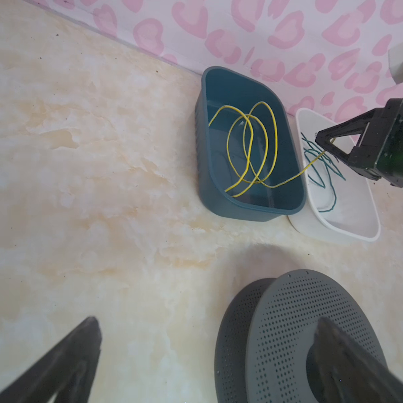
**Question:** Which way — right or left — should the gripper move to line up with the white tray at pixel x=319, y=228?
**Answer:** right

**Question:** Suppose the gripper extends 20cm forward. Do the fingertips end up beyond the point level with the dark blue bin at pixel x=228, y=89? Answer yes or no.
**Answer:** No

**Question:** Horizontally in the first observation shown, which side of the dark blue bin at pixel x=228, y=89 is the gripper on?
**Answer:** left

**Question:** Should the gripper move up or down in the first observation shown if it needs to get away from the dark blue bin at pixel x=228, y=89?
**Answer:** down

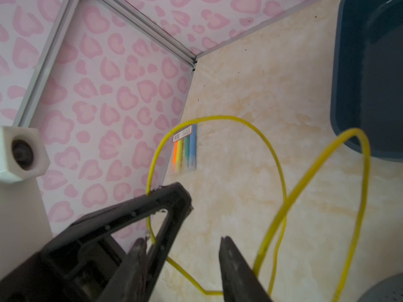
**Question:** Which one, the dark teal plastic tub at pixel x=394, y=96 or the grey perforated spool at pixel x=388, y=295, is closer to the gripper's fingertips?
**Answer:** grey perforated spool

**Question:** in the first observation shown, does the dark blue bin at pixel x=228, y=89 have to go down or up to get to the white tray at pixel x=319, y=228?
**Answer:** down

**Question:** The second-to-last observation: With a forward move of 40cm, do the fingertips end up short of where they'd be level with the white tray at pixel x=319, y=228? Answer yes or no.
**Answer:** No

